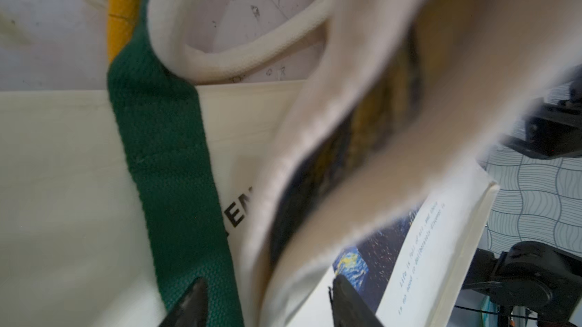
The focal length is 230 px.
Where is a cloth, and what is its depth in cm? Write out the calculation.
Pixel: (153, 98)
Edges: (140, 197), (212, 178)
Size in the image = √((212 − 140)² + (197 − 178)²) = 74 px
Real size ≈ 3.4 cm
Depth = focal length × real size / size in the image = 230 × 3.4 / 74 = 10.6 cm
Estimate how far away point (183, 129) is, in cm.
11.4
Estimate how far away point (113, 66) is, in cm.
9.4
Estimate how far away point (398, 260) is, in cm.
23.2
